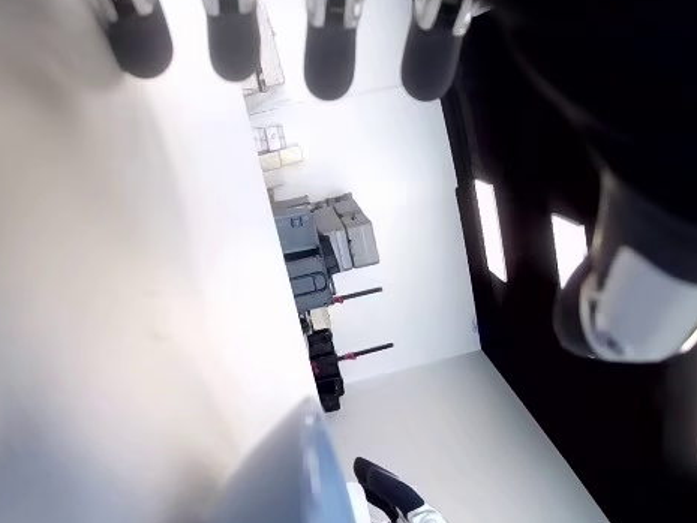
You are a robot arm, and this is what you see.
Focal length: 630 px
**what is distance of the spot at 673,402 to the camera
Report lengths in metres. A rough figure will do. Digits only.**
2.4

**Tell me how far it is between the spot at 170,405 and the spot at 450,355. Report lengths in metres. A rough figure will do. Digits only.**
4.2

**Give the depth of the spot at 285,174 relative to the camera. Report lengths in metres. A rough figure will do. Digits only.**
3.8

